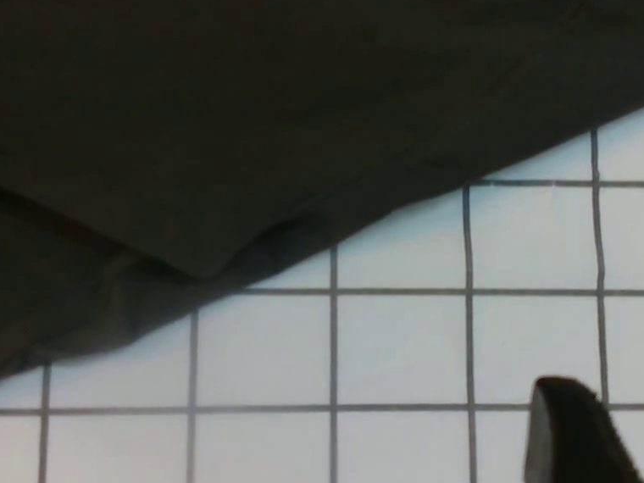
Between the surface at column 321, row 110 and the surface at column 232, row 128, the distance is 33 mm.
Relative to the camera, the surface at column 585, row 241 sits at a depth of 277 mm.
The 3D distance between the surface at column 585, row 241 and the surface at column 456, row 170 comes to 54 mm.
